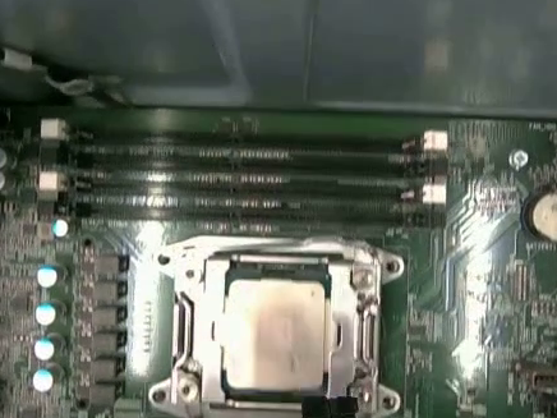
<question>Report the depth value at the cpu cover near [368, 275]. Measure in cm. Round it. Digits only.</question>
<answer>20</answer>
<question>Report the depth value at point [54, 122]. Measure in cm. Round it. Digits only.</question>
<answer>19</answer>
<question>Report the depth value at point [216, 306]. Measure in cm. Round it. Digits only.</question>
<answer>20</answer>
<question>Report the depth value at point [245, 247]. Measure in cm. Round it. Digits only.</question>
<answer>21</answer>
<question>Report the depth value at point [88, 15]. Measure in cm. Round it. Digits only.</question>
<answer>14</answer>
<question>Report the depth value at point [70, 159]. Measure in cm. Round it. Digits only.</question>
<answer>20</answer>
